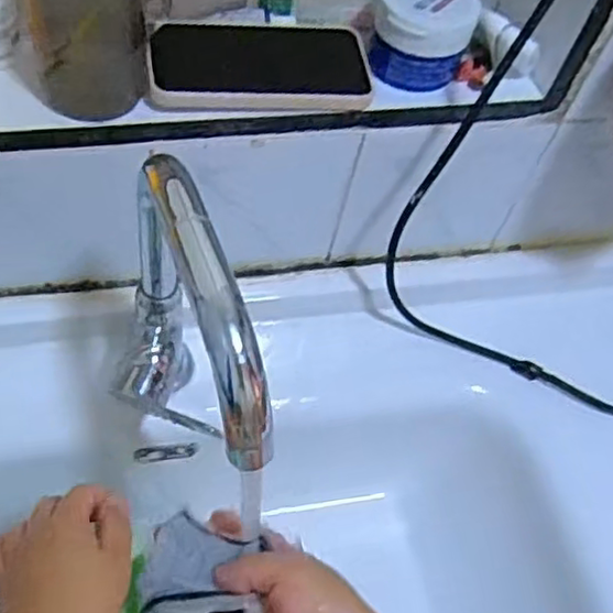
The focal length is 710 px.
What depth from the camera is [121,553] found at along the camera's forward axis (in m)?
0.363

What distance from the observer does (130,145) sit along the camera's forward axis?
19.42 inches

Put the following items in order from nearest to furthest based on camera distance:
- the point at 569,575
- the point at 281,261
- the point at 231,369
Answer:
the point at 231,369 < the point at 569,575 < the point at 281,261

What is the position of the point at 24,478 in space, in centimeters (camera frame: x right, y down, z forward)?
(-23.7, 14.3, 55.6)

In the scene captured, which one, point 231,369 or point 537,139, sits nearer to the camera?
point 231,369

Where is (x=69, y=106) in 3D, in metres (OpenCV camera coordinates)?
(-0.157, -0.131, 0.471)

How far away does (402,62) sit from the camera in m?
0.532

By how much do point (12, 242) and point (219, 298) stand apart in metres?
0.283

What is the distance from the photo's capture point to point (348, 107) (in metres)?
0.514

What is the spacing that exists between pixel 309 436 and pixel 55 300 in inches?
10.11

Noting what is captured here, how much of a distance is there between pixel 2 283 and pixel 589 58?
457 mm

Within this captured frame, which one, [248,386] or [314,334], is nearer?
[248,386]

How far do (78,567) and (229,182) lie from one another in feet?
0.966

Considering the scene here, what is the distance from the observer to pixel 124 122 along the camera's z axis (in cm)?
48.2

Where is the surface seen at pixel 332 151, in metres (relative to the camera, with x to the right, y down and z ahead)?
(0.016, -0.110, 0.538)

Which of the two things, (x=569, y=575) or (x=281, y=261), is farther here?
(x=281, y=261)

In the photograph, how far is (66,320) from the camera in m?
0.566

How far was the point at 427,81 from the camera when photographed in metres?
0.540

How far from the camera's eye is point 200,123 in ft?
1.607

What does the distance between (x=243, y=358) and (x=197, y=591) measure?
0.158 metres

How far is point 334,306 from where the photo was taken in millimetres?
635

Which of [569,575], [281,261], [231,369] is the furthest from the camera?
[281,261]

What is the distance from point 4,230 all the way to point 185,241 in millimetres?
245
